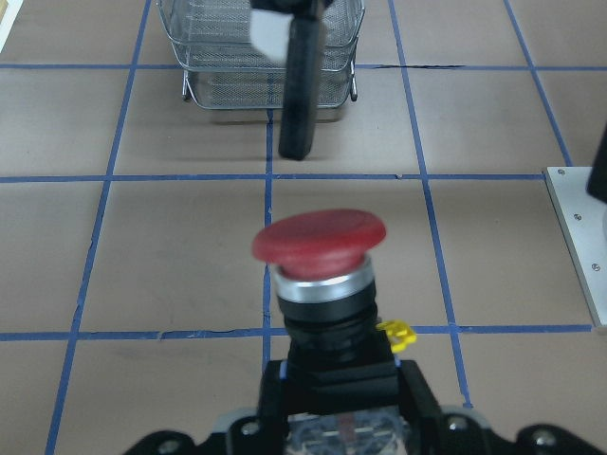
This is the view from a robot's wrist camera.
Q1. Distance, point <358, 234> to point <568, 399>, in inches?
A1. 21.6 in

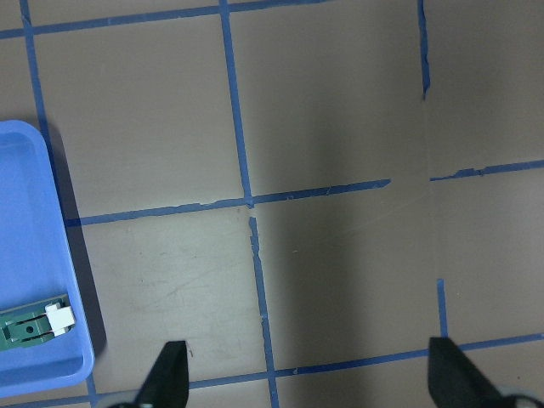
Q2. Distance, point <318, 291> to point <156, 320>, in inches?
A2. 8.5 in

